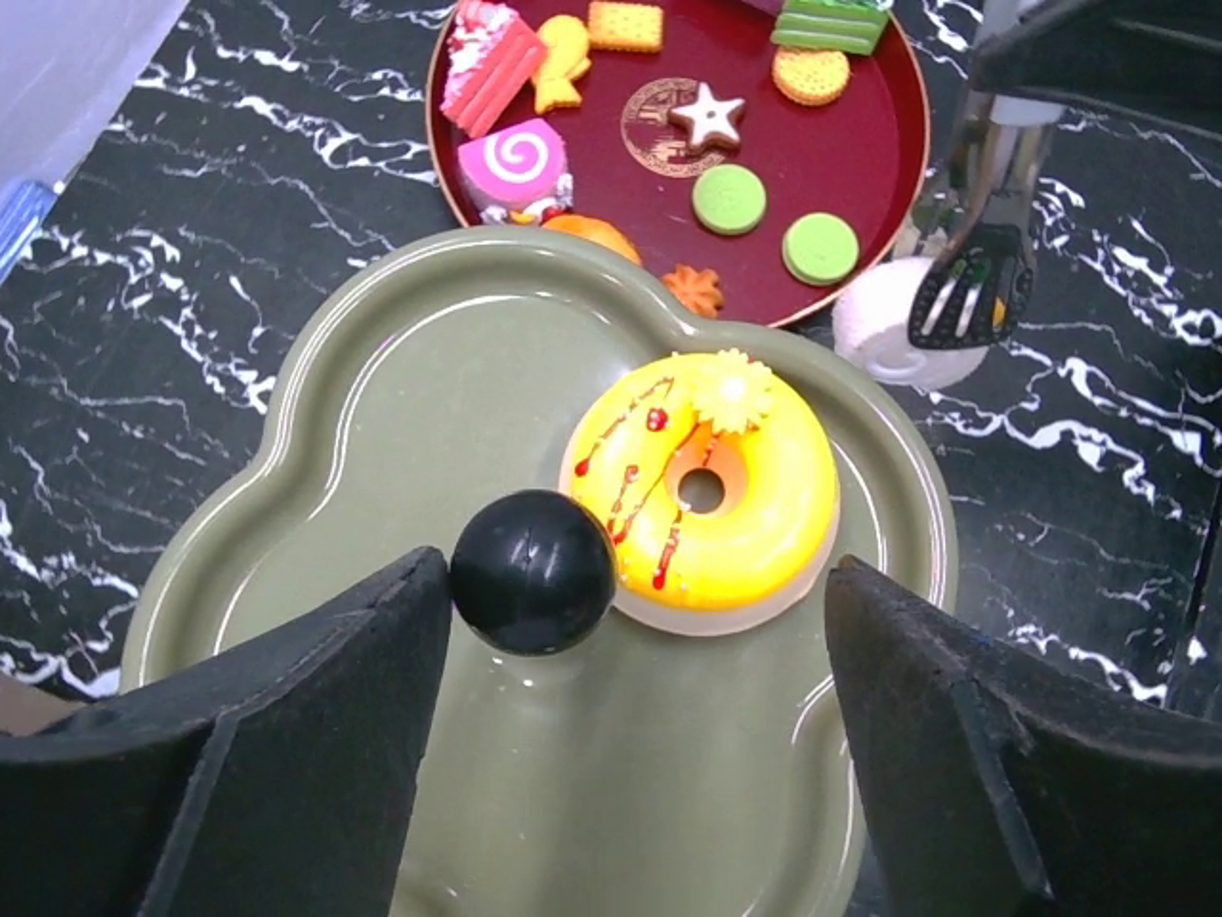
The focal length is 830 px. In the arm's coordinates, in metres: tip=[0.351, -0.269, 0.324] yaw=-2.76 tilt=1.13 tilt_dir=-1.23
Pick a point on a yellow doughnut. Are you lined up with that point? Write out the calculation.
Yellow doughnut: pixel (720, 564)
Spot straight below the gripper: (624, 585)
Gap right in the image ≈ 0.021 m
Gap up in the image ≈ 0.004 m
Image right, in the arm's axes = (cos(yaw), sin(yaw)) = (cos(-2.76), sin(-2.76)) = (-0.928, -0.372)
Image up, in the arm's axes = (-sin(yaw), cos(yaw)) = (0.372, -0.928)
Move = gap right × image right + gap up × image up = 0.021 × (-0.928, -0.372) + 0.004 × (0.372, -0.928) = (-0.018, -0.012) m
New position = tip + move = (0.351, -0.269) + (-0.018, -0.012) = (0.333, -0.281) m
Distance to move = √((-0.018)² + (-0.012)²) = 0.022 m
Lined up (within 0.02 m)? 0.022 ≥ 0.02, so no
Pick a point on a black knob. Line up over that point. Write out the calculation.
Black knob: pixel (529, 562)
Spot straight below the gripper: (624, 585)
Gap right in the image ≈ -0.018 m
Gap up in the image ≈ -0.001 m
Image right, in the arm's axes = (cos(yaw), sin(yaw)) = (cos(-2.76), sin(-2.76)) = (-0.928, -0.372)
Image up, in the arm's axes = (-sin(yaw), cos(yaw)) = (0.372, -0.928)
Move = gap right × image right + gap up × image up = -0.018 × (-0.928, -0.372) + (-0.001) × (0.372, -0.928) = (0.016, 0.008) m
New position = tip + move = (0.351, -0.269) + (0.016, 0.008) = (0.367, -0.261) m
Distance to move = √(0.016² + 0.008²) = 0.018 m
Already lined up (within 0.02 m)? 0.018 < 0.02, so yes
